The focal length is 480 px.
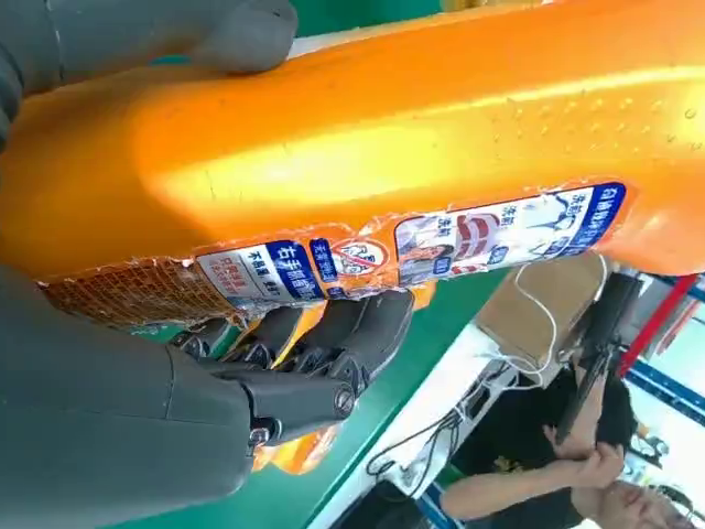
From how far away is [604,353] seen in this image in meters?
0.758

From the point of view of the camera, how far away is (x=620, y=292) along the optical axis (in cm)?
75.4

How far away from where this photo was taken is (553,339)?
0.747 meters

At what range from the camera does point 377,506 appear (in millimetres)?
909
